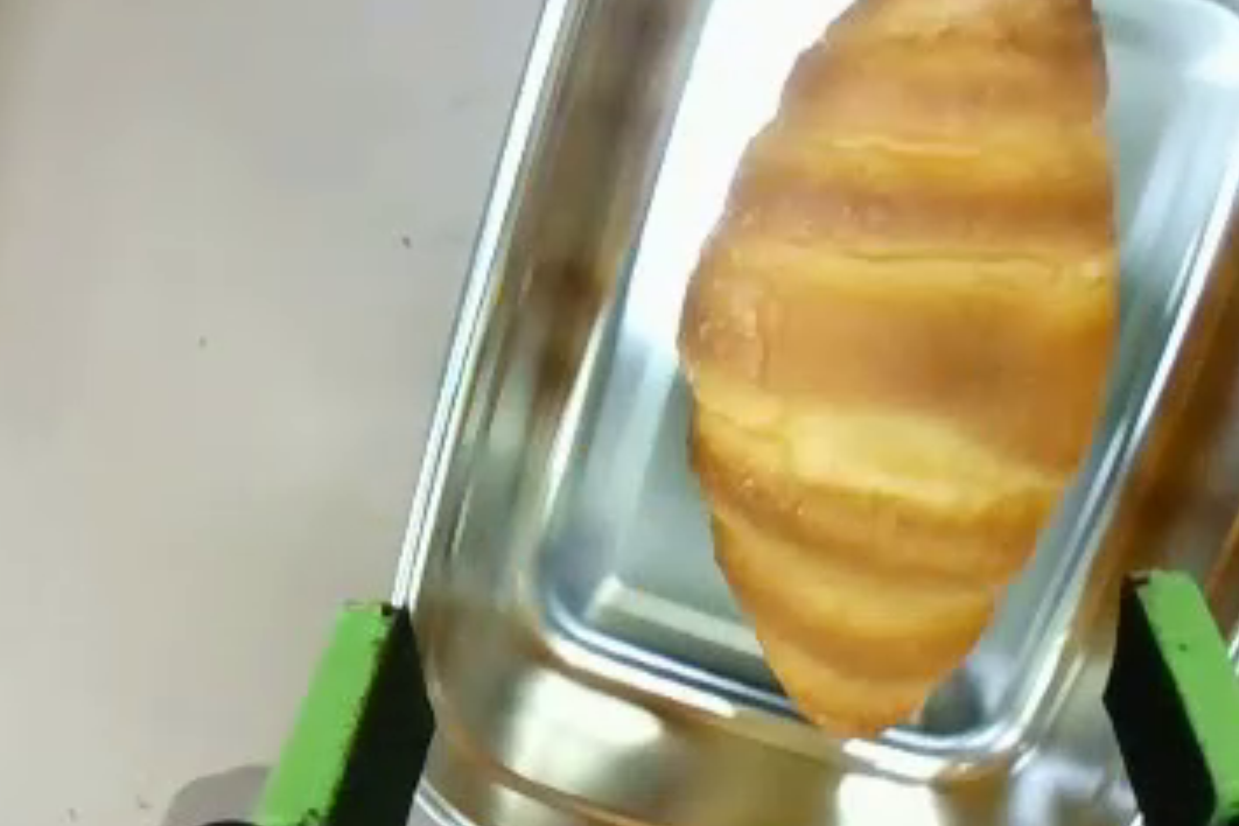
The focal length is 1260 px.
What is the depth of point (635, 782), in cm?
22.1
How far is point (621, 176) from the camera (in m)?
0.219
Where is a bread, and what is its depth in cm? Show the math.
Position in the image: (911, 302)
Opposite edges: (684, 306), (1114, 306)
Apparent span = 1114 − 684 = 430 px
Physical span ≈ 6.6 cm
Distance = focal length × physical span / apparent span = 1260 × 6.6 / 430 = 19.3 cm
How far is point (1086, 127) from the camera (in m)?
0.182
